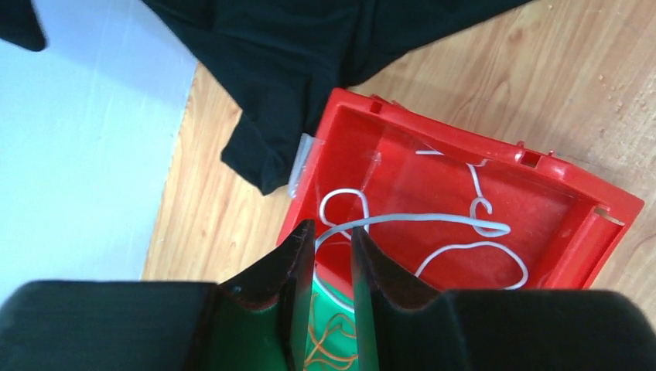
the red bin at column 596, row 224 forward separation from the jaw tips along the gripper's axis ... 0.7in
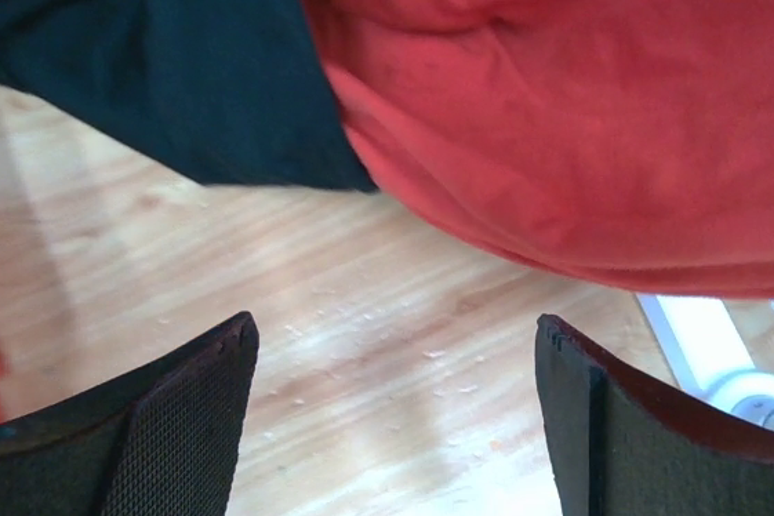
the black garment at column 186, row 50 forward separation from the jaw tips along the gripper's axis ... 5.4in
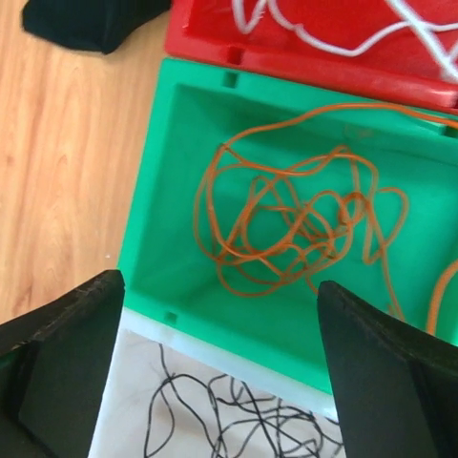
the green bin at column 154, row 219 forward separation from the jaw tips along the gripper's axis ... 2.1in
